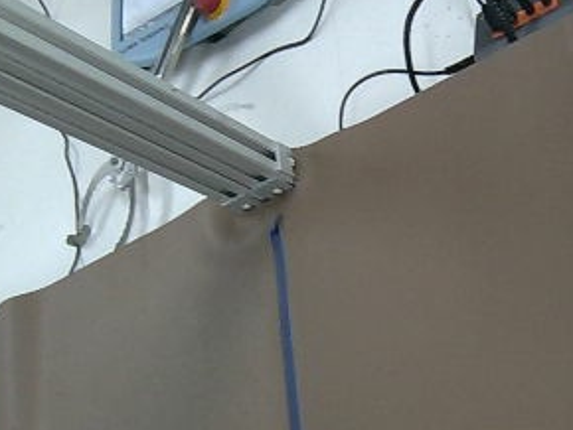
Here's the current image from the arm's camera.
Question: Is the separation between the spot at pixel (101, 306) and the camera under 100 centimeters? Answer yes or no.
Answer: Yes.

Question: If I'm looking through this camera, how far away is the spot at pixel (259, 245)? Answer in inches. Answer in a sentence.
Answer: Seen from the camera, the spot at pixel (259, 245) lies at a depth of 29.0 inches.

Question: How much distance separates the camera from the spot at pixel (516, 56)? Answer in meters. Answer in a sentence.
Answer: The camera sees the spot at pixel (516, 56) at a depth of 0.623 meters.

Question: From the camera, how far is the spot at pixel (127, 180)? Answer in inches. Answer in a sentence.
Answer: From the viewpoint of this photo, the spot at pixel (127, 180) is 40.3 inches away.

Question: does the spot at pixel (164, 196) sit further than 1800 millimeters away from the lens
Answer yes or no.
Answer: No.

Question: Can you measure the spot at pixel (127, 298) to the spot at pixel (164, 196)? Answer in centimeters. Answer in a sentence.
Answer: The distance of the spot at pixel (127, 298) from the spot at pixel (164, 196) is about 20.7 centimeters.

